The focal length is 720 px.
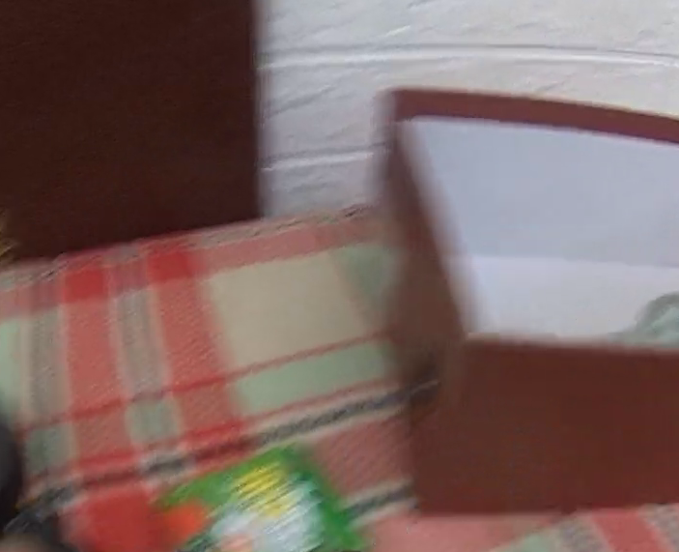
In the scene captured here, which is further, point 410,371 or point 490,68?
point 490,68

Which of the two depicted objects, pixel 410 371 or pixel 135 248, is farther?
pixel 135 248

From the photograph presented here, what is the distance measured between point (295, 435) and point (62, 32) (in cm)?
25.4

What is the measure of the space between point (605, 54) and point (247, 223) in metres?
0.33

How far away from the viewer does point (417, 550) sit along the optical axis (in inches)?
10.84

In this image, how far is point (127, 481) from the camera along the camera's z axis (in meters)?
0.29

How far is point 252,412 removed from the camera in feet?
1.07

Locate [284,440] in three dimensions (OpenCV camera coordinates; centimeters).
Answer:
(-2.4, 7.3, 31.6)

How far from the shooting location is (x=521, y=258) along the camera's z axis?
1.428 feet

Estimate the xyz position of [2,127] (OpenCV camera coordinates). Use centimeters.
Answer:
(-19.0, -9.2, 37.8)

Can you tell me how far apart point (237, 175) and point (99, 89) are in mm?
105

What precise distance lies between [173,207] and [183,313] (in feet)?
0.32

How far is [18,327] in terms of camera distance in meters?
0.36

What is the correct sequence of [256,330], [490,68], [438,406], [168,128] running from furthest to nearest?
[490,68] > [168,128] > [256,330] > [438,406]

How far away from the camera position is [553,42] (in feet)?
1.72

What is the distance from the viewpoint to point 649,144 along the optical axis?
38.9 centimetres

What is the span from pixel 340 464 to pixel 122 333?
13.8cm

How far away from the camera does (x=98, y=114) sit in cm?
39.9

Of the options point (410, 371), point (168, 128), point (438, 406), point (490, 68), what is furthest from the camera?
point (490, 68)

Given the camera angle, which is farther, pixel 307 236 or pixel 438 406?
pixel 307 236

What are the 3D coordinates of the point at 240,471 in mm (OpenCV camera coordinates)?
(-39, 78, 281)

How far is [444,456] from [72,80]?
290 mm

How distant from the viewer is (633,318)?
408 millimetres
